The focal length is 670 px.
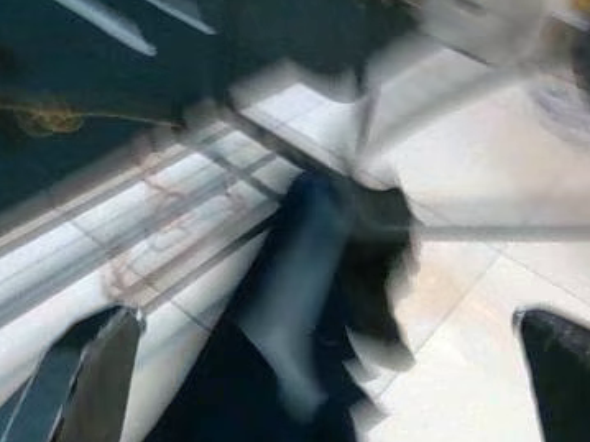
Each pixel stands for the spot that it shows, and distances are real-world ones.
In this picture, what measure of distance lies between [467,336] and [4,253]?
0.796 metres

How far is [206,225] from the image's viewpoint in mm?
1219

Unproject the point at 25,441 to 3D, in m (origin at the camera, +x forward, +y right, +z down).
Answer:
(0.075, -0.030, 0.025)

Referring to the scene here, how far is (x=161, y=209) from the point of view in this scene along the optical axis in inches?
48.04

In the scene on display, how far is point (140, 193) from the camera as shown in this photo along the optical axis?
124.2 cm

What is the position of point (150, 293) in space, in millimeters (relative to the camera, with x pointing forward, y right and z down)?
(1083, -236, 118)

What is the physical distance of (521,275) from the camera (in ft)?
4.281

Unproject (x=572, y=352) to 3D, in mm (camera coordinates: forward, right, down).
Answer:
(94, 39, 18)

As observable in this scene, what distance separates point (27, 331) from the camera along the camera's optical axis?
3.263ft

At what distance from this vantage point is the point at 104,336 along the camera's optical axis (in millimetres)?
97

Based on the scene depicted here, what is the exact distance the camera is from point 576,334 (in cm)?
9.9

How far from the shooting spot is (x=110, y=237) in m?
1.149

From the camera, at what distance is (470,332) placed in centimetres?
116.9
